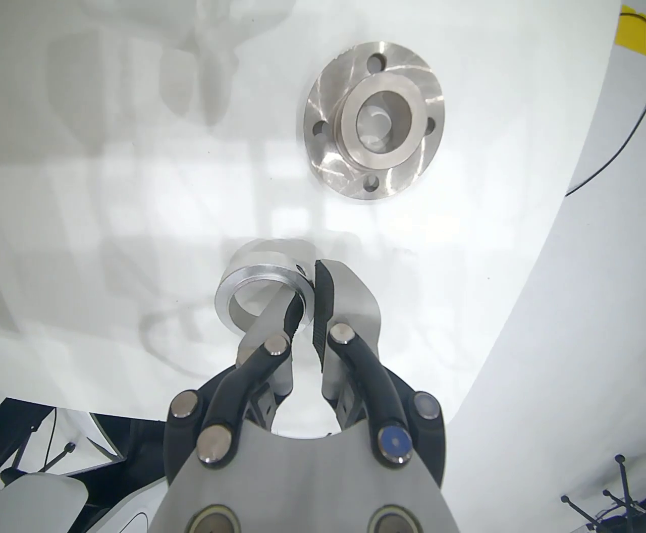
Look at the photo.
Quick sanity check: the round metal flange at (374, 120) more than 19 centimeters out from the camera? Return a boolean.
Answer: False
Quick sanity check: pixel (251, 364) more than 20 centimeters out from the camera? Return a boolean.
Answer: False
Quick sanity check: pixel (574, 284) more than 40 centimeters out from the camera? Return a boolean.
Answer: True
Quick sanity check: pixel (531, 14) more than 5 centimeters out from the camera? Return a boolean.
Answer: True
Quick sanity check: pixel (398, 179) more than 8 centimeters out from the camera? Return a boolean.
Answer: True
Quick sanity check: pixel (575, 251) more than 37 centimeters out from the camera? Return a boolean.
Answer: True
